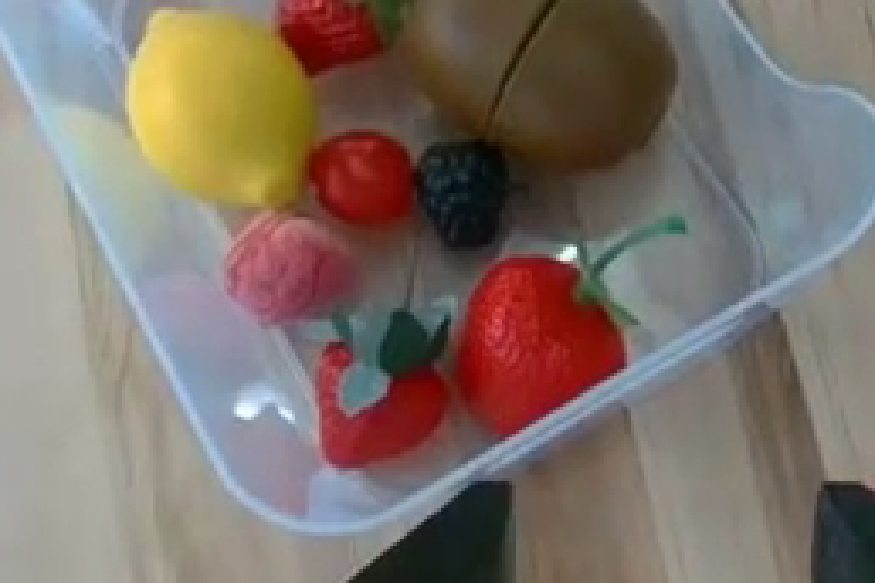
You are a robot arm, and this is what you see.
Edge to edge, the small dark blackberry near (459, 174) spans 21 millimeters.
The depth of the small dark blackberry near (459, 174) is 263 millimeters.
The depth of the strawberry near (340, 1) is 267 millimeters.
